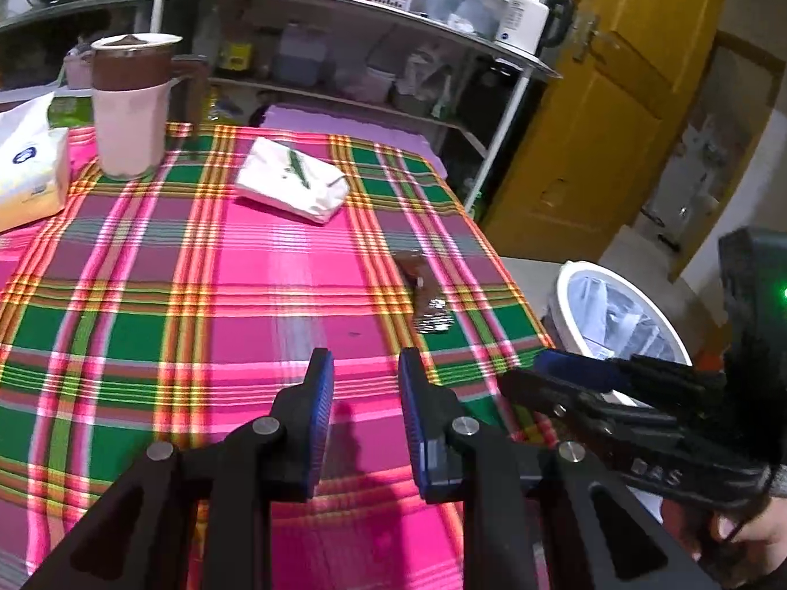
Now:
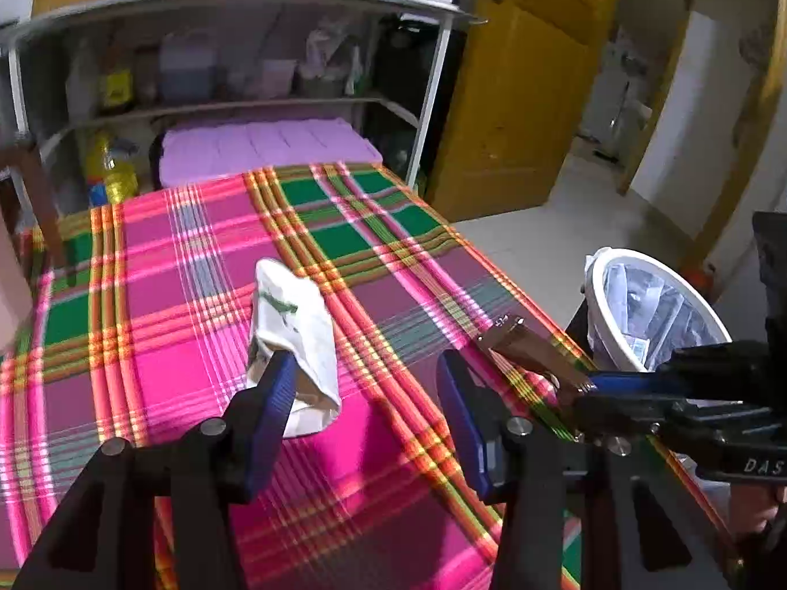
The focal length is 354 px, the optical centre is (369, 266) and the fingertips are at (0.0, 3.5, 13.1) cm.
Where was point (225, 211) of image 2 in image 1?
[308, 151]
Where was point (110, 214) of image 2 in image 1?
[230, 130]
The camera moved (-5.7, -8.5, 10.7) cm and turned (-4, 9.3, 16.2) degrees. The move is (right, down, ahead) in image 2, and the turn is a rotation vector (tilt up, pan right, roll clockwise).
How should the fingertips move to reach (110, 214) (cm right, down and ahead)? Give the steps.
In image 1: (230, 130)
Lens distortion: too large to triangulate
Estimated depth ~ 23.9 cm
Right of the camera ~ -21.9 cm
Down from the camera ~ -4.4 cm
From the fingertips = (right, down, depth) - fingertips = (-21.9, -4.4, 23.9) - (0.0, 3.5, 13.1) = (-21.9, -7.9, 10.8) cm
Between the fingers? no
